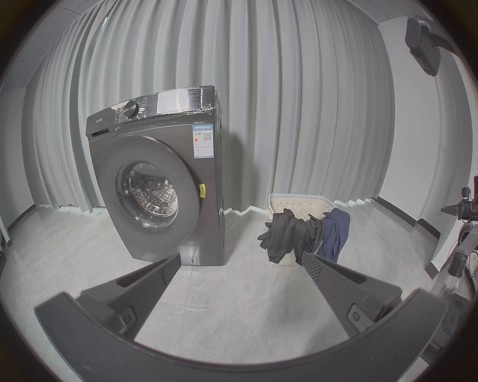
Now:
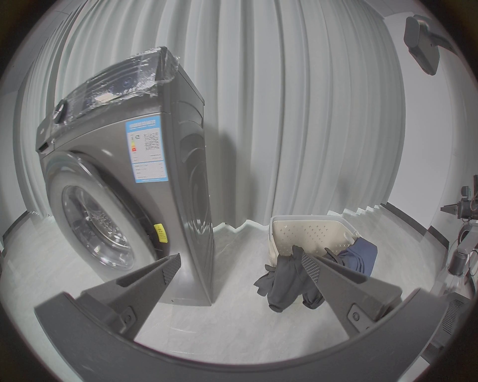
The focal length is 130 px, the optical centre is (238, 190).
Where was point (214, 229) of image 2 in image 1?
[224, 212]
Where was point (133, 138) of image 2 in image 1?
[196, 134]
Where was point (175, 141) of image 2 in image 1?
[217, 137]
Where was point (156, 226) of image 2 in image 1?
[200, 185]
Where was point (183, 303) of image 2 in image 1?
[200, 264]
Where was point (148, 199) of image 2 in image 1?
[199, 168]
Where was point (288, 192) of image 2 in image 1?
[284, 181]
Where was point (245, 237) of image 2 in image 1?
[249, 219]
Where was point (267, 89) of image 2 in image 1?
[267, 99]
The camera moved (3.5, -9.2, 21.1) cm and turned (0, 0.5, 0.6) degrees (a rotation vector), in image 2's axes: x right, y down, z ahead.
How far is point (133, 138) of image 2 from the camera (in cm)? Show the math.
Same point in image 1: (196, 134)
Lens distortion: too large to triangulate
Estimated depth ≈ 16.9 cm
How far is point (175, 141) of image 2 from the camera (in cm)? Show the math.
Same point in image 1: (217, 137)
Lens distortion: too large to triangulate
Estimated depth ≈ 21.0 cm
